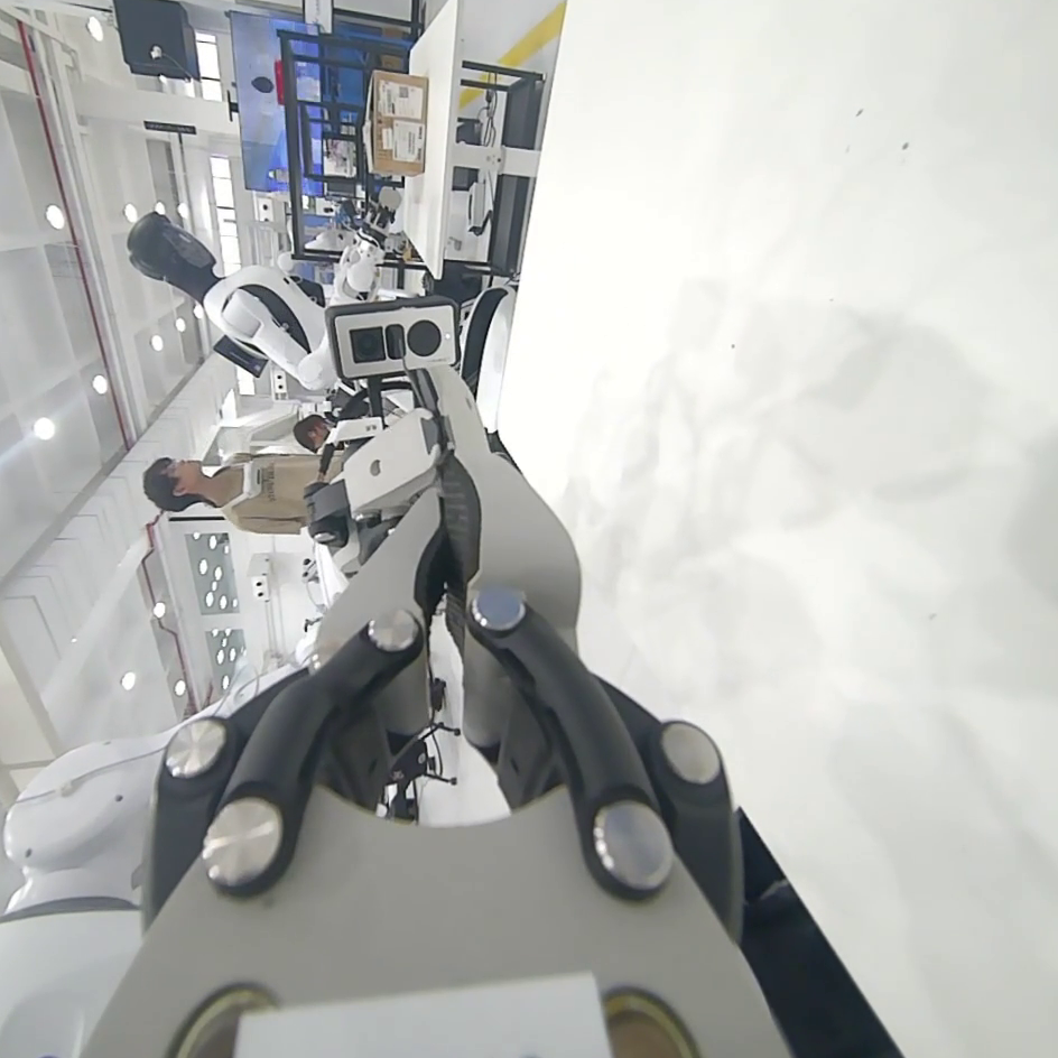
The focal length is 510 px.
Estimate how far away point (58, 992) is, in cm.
31.4
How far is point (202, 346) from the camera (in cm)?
629.1
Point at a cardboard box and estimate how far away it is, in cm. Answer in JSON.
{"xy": [396, 122], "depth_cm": 144.6}
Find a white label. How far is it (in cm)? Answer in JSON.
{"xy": [525, 1047], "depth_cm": 4.5}
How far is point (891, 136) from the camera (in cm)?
17.9
